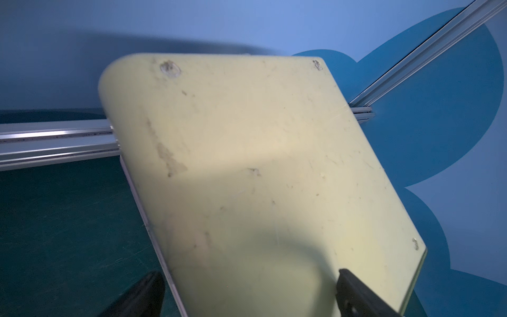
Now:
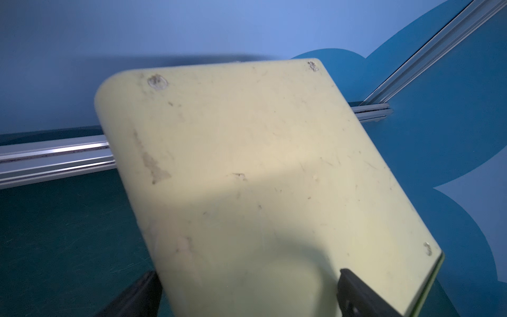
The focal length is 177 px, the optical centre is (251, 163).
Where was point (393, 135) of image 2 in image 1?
[374, 136]
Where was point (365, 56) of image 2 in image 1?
[357, 60]
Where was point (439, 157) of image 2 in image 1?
[412, 159]
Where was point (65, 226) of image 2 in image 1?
[43, 219]
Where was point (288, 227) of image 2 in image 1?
[303, 222]
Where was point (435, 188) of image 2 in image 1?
[406, 188]
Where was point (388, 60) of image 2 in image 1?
[375, 66]
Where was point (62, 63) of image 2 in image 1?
[47, 37]
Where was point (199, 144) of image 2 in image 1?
[220, 138]
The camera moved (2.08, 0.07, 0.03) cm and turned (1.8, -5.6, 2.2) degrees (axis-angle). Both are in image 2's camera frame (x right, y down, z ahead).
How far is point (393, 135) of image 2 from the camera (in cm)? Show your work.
Match in image 1: (374, 136)
Lens distortion: small
With the camera's turn undone = (374, 136) rotated by (-1.8, 5.6, -2.2) degrees = (400, 134)
Shift in x = 400 - 393 = 7 px, too small to triangulate
Estimated depth ≈ 52.4 cm
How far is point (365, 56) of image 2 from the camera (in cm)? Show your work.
Match in image 1: (357, 60)
Lens distortion: small, but non-square pixels can throw off triangulation
Estimated depth ≈ 35.3 cm
